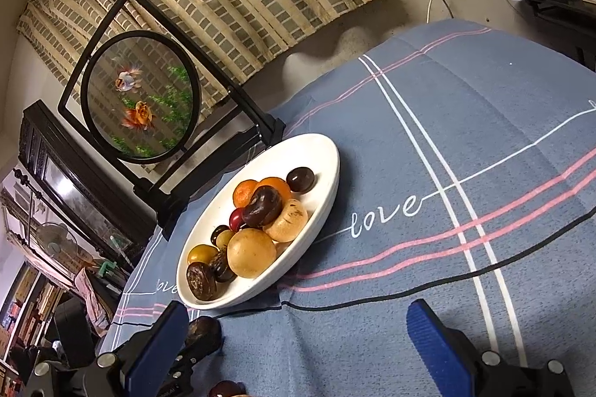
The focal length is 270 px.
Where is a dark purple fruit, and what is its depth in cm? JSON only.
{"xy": [265, 205], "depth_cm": 23.5}
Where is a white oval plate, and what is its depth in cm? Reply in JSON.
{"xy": [316, 152], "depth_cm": 31.1}
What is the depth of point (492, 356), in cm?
6.3
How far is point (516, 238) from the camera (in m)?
0.117
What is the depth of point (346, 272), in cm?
19.9
